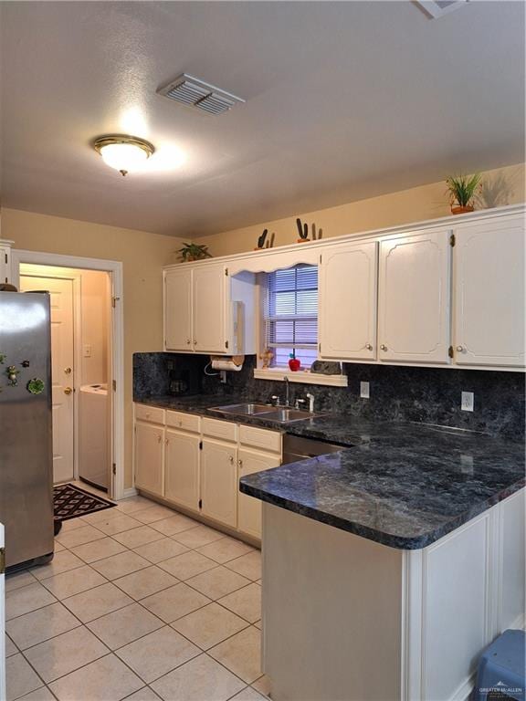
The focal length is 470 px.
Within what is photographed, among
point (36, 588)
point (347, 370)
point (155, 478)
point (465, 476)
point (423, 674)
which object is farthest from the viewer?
point (155, 478)

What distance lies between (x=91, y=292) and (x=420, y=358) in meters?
3.69

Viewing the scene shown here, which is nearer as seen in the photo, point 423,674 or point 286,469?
point 423,674

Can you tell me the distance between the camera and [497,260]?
2.40 metres

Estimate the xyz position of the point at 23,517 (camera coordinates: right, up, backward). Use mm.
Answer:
(-1528, -1062, -3025)

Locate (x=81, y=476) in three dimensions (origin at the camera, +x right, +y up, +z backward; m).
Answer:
(-1.90, -1.32, -4.96)

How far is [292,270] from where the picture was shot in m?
3.86

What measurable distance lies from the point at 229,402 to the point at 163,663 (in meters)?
2.13

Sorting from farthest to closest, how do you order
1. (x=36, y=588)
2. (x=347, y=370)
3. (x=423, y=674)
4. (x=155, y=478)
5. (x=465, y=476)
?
(x=155, y=478)
(x=347, y=370)
(x=36, y=588)
(x=465, y=476)
(x=423, y=674)

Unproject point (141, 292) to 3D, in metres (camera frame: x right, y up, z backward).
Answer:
(-1.14, 0.54, -4.43)

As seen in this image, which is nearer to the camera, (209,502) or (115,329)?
(209,502)

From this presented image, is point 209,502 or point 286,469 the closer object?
point 286,469

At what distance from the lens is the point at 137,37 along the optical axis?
1538mm

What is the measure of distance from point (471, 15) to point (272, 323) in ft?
9.23

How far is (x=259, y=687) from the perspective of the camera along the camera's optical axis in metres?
2.00

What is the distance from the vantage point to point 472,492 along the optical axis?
174 centimetres

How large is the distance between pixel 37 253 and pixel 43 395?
49.1 inches

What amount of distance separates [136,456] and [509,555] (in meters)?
3.22

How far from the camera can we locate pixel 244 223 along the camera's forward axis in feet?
13.4

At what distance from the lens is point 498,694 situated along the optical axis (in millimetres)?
1687

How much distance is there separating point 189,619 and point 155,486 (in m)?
1.75

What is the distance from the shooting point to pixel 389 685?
153cm

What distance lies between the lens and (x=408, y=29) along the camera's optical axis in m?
1.49
